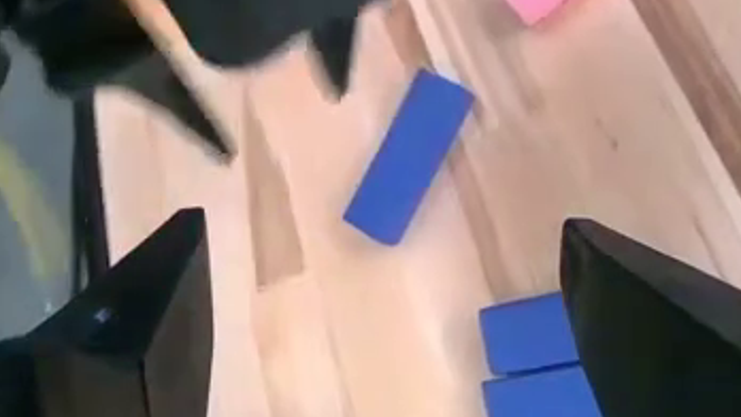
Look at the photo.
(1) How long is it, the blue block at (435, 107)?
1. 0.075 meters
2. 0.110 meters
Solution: 1
